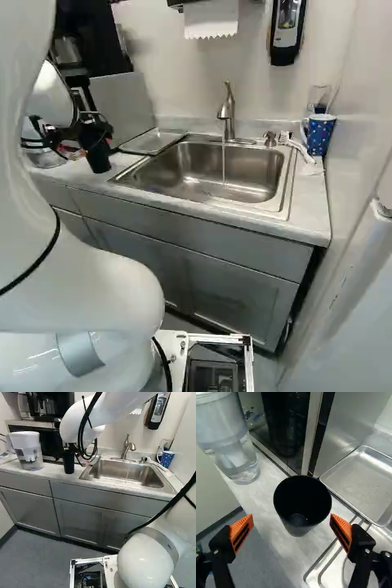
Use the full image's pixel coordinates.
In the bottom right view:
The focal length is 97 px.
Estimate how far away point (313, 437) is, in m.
0.182
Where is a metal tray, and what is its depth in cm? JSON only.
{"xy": [364, 484], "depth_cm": 35.9}
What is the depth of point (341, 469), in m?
0.398
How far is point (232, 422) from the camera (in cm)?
19.9
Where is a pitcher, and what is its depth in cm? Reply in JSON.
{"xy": [211, 422], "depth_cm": 17.6}
